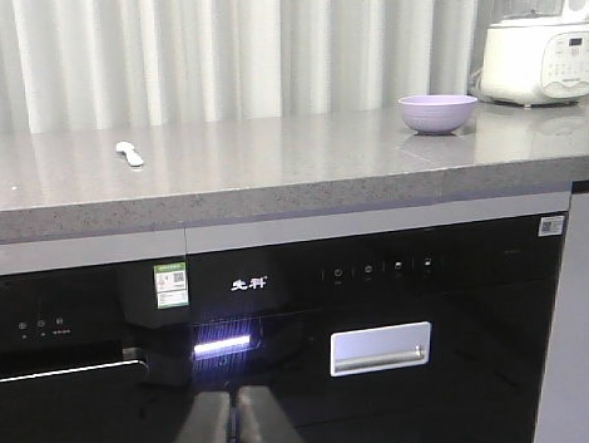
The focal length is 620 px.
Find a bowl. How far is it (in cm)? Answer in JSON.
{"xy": [431, 113], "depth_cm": 106.3}
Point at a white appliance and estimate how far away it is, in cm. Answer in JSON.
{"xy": [542, 55], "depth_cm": 127.9}
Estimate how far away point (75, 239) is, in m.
0.810
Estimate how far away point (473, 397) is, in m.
1.037
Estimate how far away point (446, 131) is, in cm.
108.1
